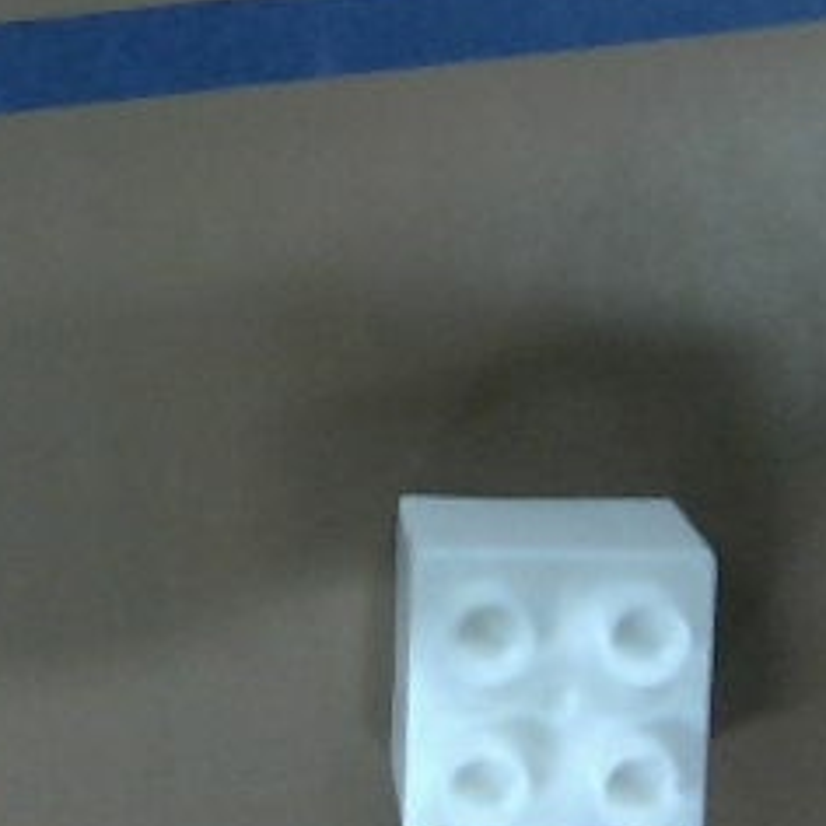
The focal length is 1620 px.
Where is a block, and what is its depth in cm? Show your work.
Location: (558, 617)
Edges: (397, 668), (712, 673)
Size in pixels = √((712 − 397)² + (673 − 668)²) = 315 px
Real size ≈ 3.3 cm
Distance = focal length × real size / size in pixels = 1620 × 3.3 / 315 = 17.0 cm
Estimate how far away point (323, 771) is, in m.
0.193
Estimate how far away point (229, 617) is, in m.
0.191
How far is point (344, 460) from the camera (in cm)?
18.9
